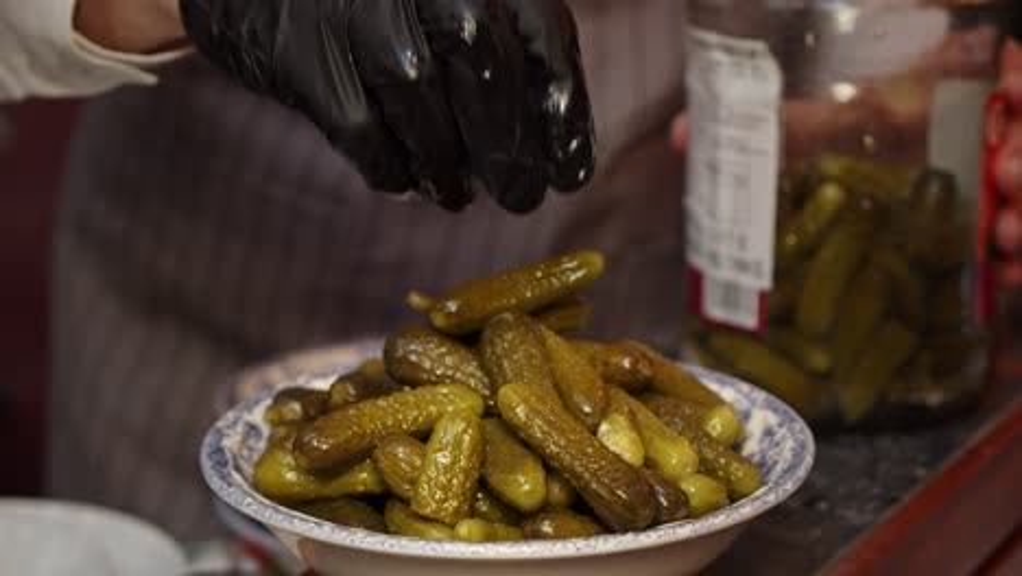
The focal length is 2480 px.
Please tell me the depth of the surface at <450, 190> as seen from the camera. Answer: ~86.4 cm
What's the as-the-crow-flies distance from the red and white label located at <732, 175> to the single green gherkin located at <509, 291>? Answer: ~16.3 cm
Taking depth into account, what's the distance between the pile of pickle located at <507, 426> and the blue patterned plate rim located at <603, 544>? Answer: ~7.0 cm
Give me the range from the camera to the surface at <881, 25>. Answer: ~96.4 cm
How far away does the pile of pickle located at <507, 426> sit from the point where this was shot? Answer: ~80.6 cm
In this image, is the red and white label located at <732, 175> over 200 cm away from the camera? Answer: no
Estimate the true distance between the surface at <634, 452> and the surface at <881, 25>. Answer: ~24.9 cm
